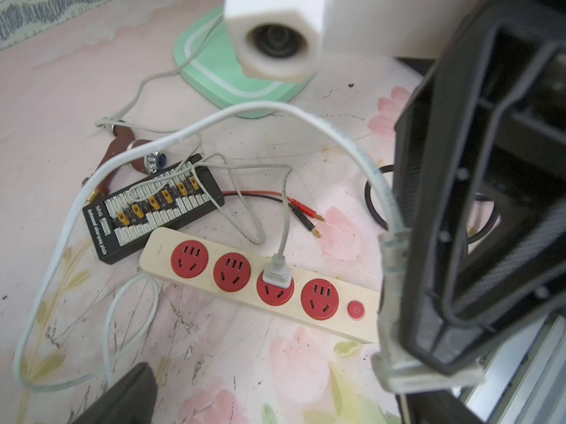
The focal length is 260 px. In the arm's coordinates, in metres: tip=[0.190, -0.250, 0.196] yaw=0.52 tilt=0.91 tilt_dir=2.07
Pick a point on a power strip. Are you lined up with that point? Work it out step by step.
Power strip: pixel (339, 304)
Spot straight below the gripper: (272, 366)
Offset right in the picture ≈ 0.066 m
Offset up in the picture ≈ 0.051 m
Picture right, in the arm's axes = (cos(yaw), sin(yaw)) = (cos(0.52), sin(0.52)) = (0.868, 0.497)
Picture up, in the arm's axes = (-sin(yaw), cos(yaw)) = (-0.497, 0.868)
Move = offset right × picture right + offset up × picture up = 0.066 × (0.868, 0.497) + 0.051 × (-0.497, 0.868) = (0.032, 0.077) m
Target = tip + move = (0.190, -0.250) + (0.032, 0.077) = (0.222, -0.173) m
Distance to move = √(0.032² + 0.077²) = 0.083 m
Lined up (within 0.02 m)? 0.083 ≥ 0.02, so no
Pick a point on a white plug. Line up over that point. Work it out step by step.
White plug: pixel (277, 273)
Spot straight below the gripper: (272, 366)
Offset right in the picture ≈ 0.005 m
Offset up in the picture ≈ 0.072 m
Picture right, in the arm's axes = (cos(yaw), sin(yaw)) = (cos(0.52), sin(0.52)) = (0.868, 0.497)
Picture up, in the arm's axes = (-sin(yaw), cos(yaw)) = (-0.497, 0.868)
Move = offset right × picture right + offset up × picture up = 0.005 × (0.868, 0.497) + 0.072 × (-0.497, 0.868) = (-0.031, 0.065) m
Target = tip + move = (0.190, -0.250) + (-0.031, 0.065) = (0.159, -0.185) m
Distance to move = √((-0.031)² + 0.065²) = 0.072 m
Lined up to begin with (within 0.02 m)? 0.072 ≥ 0.02, so no
